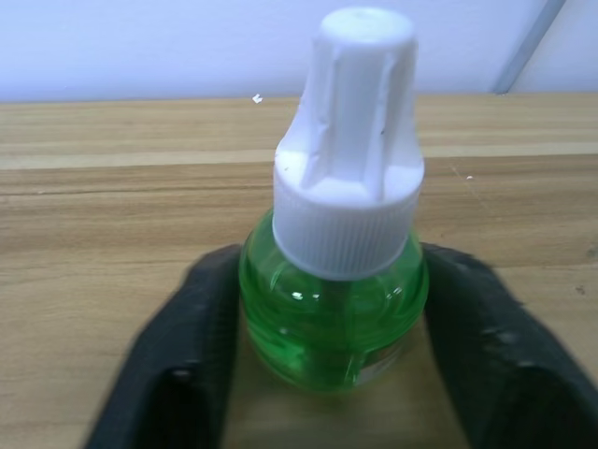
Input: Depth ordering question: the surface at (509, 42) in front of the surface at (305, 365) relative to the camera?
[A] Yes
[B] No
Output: B
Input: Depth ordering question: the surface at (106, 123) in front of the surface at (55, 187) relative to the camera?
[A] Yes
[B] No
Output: B
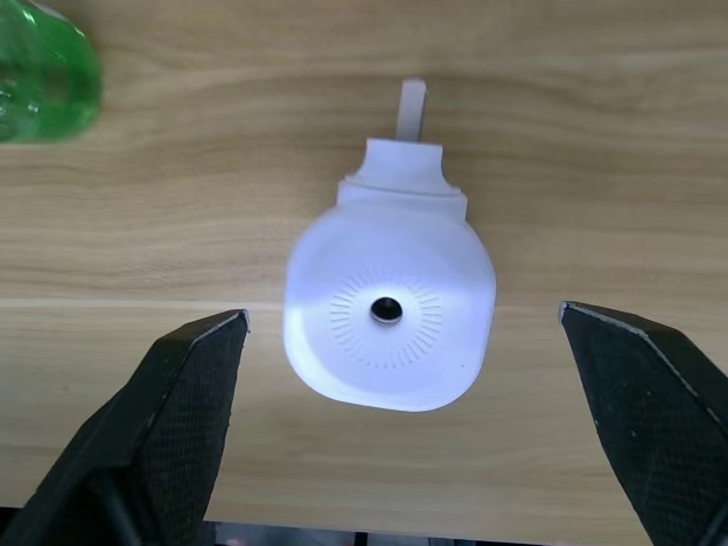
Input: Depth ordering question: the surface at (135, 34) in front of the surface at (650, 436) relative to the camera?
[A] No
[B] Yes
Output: A
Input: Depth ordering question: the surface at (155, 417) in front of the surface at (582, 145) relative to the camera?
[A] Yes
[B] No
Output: A
